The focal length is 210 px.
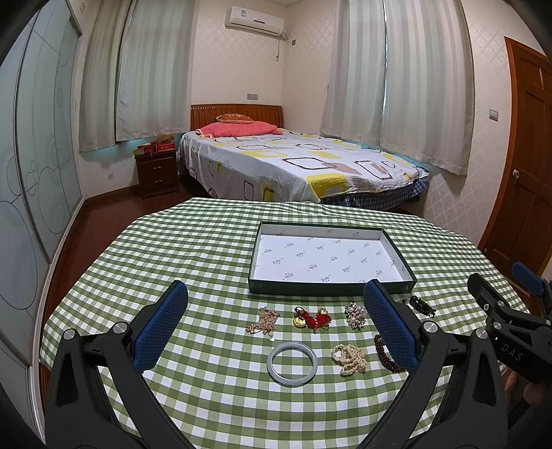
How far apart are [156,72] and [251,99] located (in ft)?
4.510

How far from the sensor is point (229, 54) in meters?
2.085

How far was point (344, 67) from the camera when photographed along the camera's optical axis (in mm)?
1763

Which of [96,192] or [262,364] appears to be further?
[96,192]

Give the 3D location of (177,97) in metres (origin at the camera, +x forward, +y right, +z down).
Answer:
(1.918, -1.112, -1.412)

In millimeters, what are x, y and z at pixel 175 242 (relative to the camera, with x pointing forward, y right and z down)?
(487, -252, 49)

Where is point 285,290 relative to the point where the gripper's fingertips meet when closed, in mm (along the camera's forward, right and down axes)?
(225, 17, 82)

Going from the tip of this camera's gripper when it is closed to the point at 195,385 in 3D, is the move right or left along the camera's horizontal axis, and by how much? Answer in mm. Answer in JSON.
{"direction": "left", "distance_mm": 104}

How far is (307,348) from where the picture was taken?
26.3 centimetres

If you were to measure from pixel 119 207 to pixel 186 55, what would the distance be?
1841 mm

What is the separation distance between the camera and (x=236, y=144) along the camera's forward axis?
1.526m

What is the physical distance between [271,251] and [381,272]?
0.832 ft

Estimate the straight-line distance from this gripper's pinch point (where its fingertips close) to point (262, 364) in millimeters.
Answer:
196

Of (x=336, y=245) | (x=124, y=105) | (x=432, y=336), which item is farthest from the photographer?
(x=124, y=105)

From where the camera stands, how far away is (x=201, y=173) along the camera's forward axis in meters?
1.709

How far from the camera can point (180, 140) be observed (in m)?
2.174

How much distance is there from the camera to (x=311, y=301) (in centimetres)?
35.4

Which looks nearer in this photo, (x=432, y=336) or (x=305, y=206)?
(x=432, y=336)

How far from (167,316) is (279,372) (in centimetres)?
22.3

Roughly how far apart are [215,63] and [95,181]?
2.049 m

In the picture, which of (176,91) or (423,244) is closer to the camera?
(423,244)

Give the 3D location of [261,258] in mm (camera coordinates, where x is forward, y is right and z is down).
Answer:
(454, -32, 77)

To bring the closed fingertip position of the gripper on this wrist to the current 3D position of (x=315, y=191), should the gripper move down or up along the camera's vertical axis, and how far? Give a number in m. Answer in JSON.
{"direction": "up", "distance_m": 0.153}

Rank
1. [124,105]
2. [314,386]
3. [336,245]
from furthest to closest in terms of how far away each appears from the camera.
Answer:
[124,105] → [336,245] → [314,386]

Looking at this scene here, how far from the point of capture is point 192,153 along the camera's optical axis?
1867 mm

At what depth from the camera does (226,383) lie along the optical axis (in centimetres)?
21.2

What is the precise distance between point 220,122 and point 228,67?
0.883m
